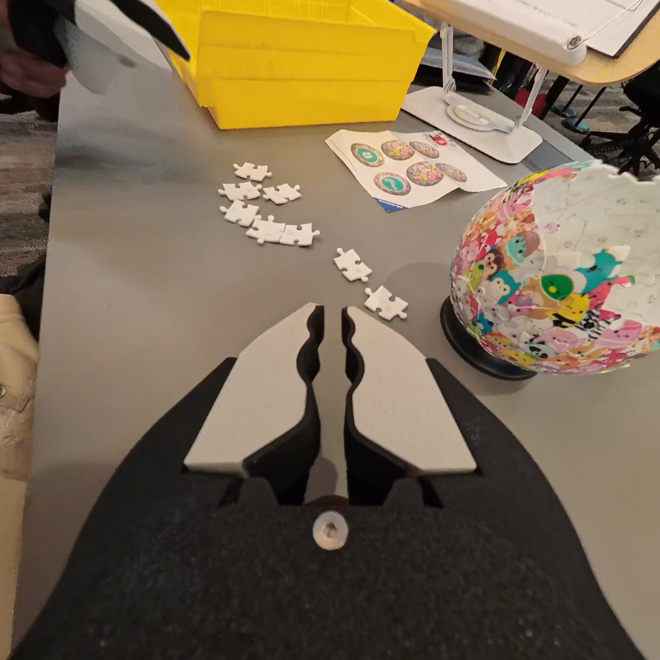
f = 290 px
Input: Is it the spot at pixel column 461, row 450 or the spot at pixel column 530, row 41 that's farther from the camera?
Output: The spot at pixel column 530, row 41
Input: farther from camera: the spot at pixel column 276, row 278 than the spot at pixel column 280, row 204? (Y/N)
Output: N
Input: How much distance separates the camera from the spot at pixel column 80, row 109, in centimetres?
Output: Around 32.4 cm
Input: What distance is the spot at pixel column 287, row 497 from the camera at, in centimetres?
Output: Around 15.4 cm
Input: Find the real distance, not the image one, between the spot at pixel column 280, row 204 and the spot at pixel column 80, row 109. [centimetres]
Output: Around 25.8 cm
